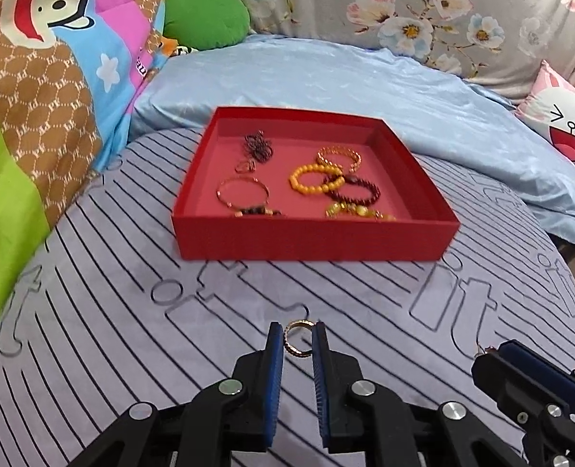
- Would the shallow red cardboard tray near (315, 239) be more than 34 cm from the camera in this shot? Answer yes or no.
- No.
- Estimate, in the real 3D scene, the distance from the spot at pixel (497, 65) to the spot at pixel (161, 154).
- 131 cm.
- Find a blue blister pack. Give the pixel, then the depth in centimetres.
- Blue blister pack not visible.
